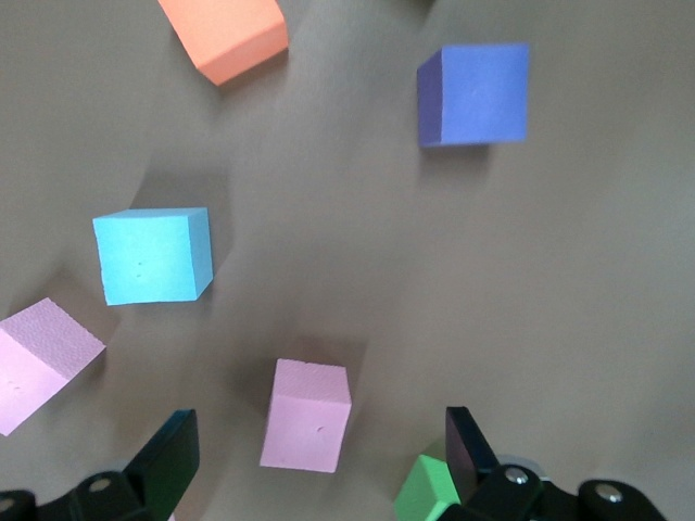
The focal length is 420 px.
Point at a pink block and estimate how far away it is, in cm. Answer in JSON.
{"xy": [310, 402], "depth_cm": 31.0}
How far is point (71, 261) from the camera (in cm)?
33.3
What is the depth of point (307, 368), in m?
0.357
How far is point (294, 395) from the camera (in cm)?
31.2
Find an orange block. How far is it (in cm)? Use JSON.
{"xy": [228, 37], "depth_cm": 25.5}
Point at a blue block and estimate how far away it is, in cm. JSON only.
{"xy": [155, 255], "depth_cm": 27.9}
